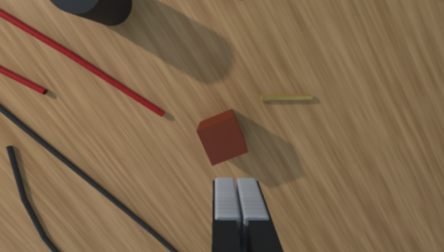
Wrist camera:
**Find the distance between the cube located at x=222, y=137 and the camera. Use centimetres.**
16.9 cm

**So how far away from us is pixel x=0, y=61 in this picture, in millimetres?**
183 mm

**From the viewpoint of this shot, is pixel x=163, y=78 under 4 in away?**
no

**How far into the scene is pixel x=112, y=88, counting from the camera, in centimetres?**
18.8 cm

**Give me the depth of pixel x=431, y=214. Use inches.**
8.5 in

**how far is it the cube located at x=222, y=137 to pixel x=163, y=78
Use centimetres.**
6.7 cm

